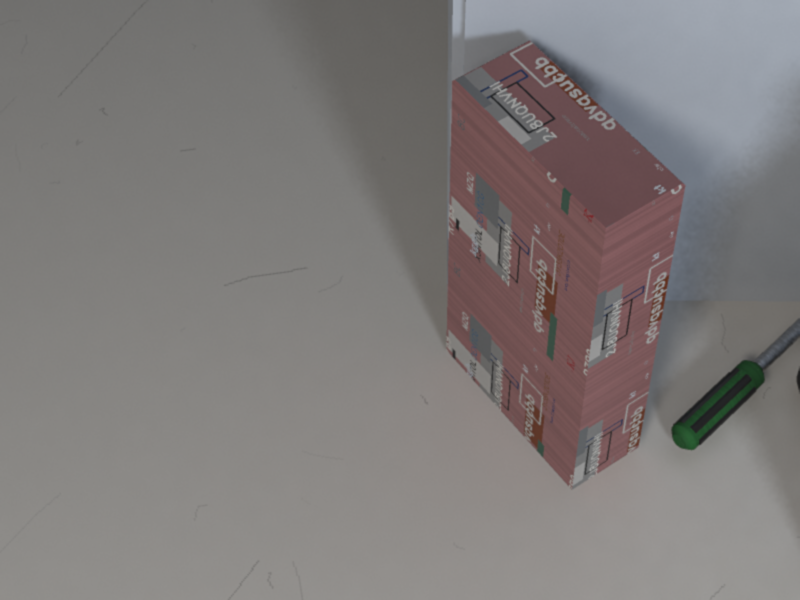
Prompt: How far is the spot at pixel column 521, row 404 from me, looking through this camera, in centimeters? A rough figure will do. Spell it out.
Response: seventy-seven centimetres

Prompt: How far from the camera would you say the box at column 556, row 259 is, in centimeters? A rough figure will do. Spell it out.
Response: sixty-eight centimetres

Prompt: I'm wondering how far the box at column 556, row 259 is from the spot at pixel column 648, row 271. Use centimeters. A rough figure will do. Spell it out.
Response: three centimetres

